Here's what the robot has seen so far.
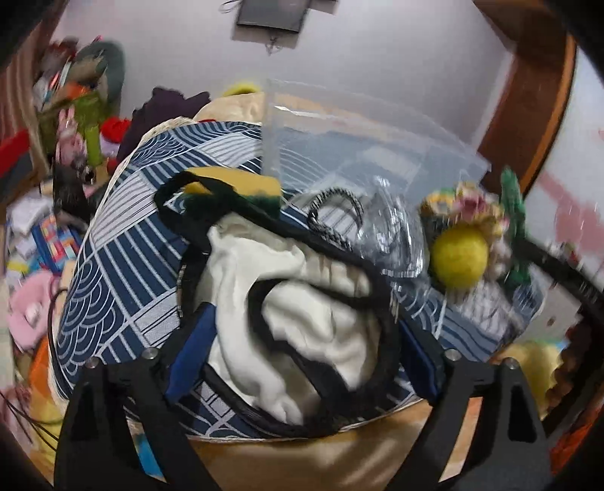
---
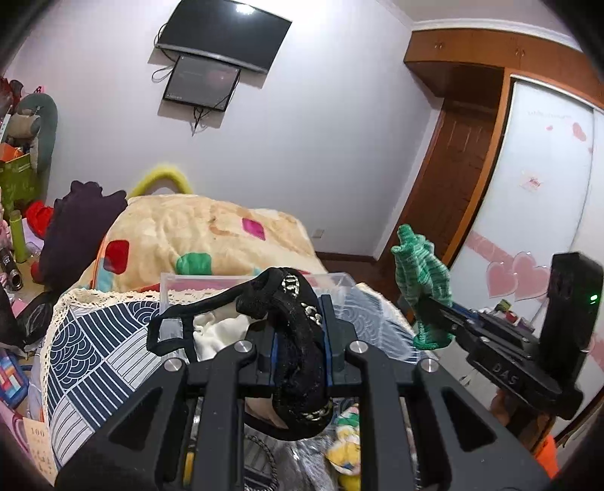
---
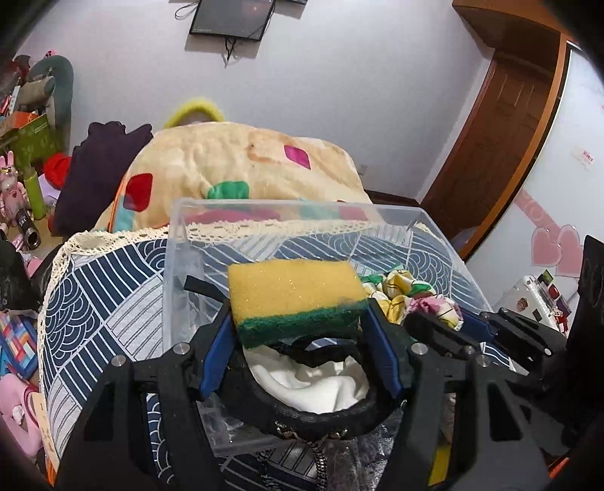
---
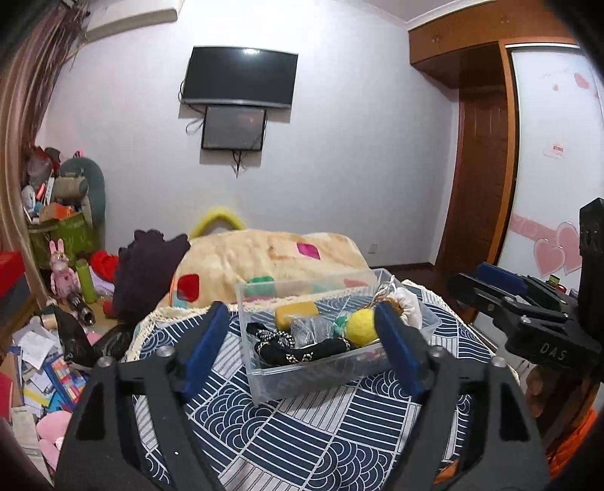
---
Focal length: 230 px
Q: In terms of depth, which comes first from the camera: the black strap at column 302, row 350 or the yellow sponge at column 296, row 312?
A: The black strap
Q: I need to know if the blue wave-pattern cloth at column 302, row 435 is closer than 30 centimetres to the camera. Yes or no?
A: Yes
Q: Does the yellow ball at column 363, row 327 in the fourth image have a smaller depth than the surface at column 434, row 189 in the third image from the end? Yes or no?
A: Yes
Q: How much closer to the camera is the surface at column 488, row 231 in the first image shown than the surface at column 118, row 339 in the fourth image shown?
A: 32.8 centimetres
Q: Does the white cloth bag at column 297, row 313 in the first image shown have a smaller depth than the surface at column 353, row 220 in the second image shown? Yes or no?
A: Yes
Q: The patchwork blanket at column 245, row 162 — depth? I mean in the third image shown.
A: Roughly 54.1 centimetres
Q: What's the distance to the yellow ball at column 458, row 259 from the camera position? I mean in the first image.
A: Roughly 13.2 centimetres
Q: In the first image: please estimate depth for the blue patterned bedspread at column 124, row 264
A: Roughly 12.2 centimetres
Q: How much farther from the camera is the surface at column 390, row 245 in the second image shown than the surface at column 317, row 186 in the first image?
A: 212.9 centimetres
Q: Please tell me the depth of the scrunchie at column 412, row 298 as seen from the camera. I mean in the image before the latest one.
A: Roughly 13.8 centimetres
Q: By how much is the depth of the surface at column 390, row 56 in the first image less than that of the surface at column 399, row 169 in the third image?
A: 75.7 centimetres
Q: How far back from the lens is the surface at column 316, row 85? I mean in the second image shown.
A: Roughly 132.5 centimetres
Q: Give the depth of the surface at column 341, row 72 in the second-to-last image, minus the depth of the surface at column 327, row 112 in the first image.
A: 86.8 centimetres
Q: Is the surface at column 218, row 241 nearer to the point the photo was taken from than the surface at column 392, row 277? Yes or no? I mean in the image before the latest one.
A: No
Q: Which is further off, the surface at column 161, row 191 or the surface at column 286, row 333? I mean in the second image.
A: The surface at column 161, row 191
